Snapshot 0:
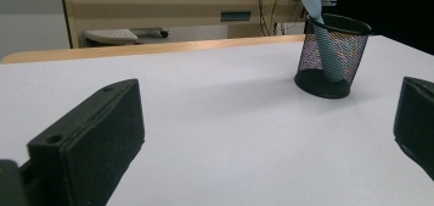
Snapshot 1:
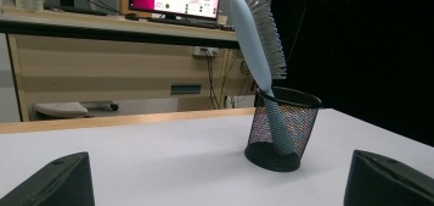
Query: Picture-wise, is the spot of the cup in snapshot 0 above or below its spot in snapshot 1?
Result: above
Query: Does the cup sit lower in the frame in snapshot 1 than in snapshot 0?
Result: yes
